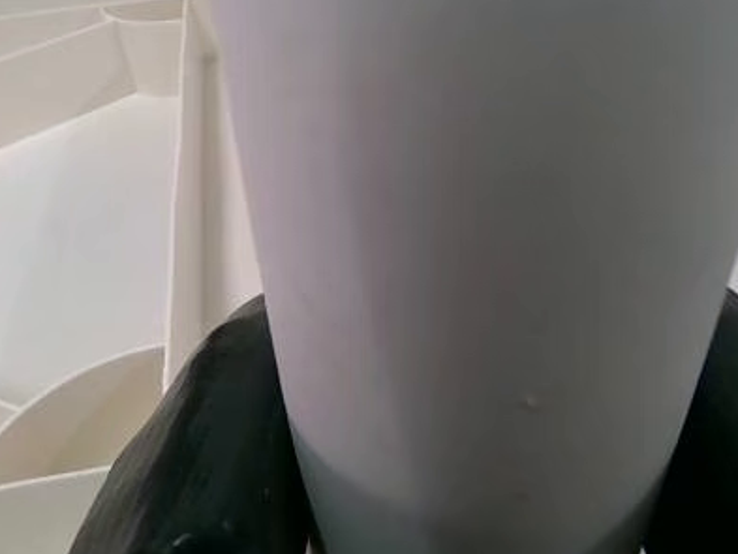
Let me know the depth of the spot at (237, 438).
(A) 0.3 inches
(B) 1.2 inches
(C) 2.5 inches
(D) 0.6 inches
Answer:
(C)
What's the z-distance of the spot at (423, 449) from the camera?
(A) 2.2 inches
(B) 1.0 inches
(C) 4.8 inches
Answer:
(A)
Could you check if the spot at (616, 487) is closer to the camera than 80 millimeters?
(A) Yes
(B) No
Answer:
(A)
